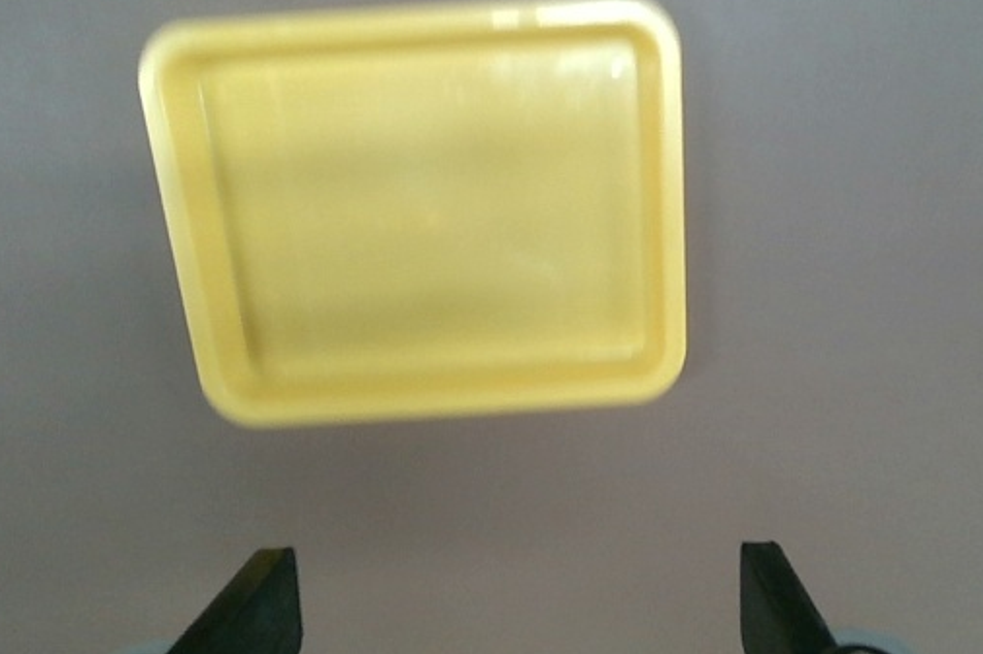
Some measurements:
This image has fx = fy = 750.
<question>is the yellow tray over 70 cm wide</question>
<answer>No</answer>
